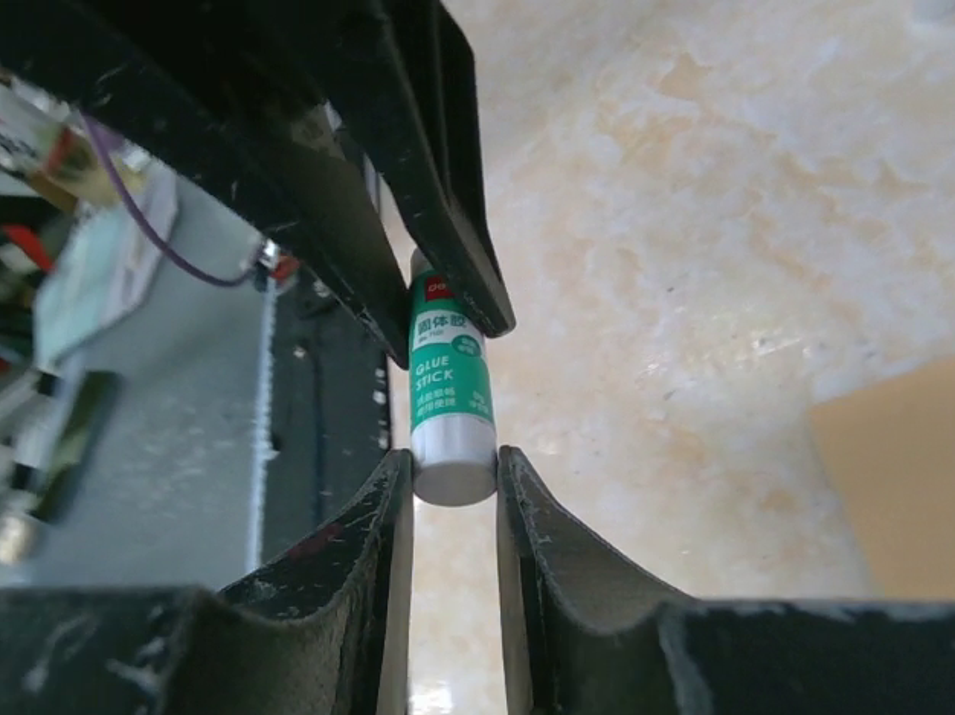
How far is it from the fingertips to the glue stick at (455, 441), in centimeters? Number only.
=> 1.3
